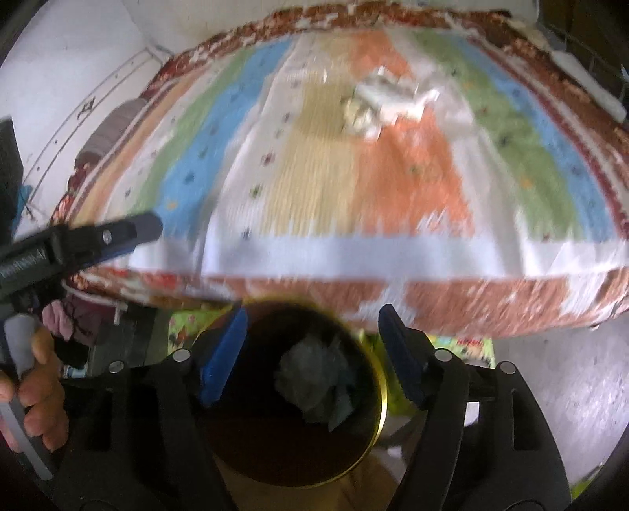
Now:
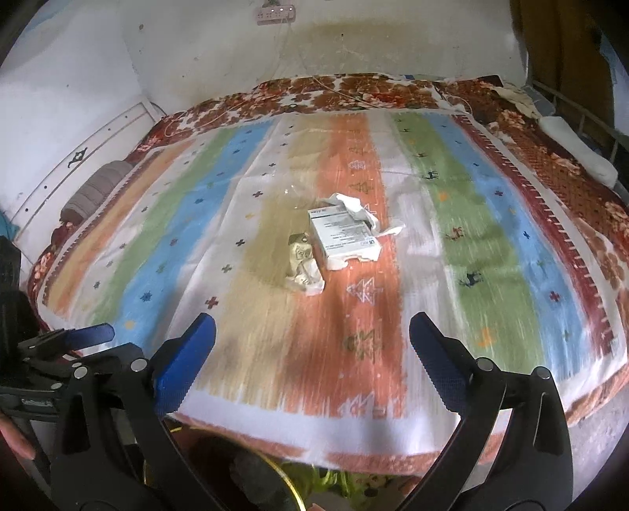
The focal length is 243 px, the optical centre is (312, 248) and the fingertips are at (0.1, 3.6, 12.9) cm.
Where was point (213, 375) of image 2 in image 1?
[279, 215]
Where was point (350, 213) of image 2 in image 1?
[391, 84]
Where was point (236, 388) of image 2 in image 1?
[307, 221]
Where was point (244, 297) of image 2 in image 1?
[302, 150]
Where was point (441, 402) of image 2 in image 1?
[505, 231]
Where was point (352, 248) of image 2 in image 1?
[400, 105]
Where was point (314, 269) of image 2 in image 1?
[368, 121]
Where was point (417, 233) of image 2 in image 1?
[451, 105]
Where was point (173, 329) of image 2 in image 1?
[226, 191]
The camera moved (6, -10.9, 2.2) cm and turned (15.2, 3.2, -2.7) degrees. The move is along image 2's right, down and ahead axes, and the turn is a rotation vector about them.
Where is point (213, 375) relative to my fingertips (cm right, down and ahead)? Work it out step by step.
In image 1: (279, 215)
Lens distortion: too large to triangulate
Estimated depth ~ 22.6 cm
Right of the camera ~ -10.9 cm
Down from the camera ~ 14.0 cm
From the fingertips = (right, down, depth) - fingertips = (-10.9, 14.0, 22.6) - (0.1, 3.6, 12.9) = (-11.0, 10.4, 9.7) cm
Would the fingertips close on that exact spot? no
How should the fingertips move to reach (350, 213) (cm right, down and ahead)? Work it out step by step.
In image 1: (391, 84)
Lens distortion: too large to triangulate
Estimated depth ~ 31.8 cm
Right of the camera ~ 5.1 cm
Down from the camera ~ -4.7 cm
From the fingertips = (right, down, depth) - fingertips = (5.1, -4.7, 31.8) - (0.1, 3.6, 12.9) = (5.0, -8.3, 18.9) cm
Would the fingertips close on that exact spot? no
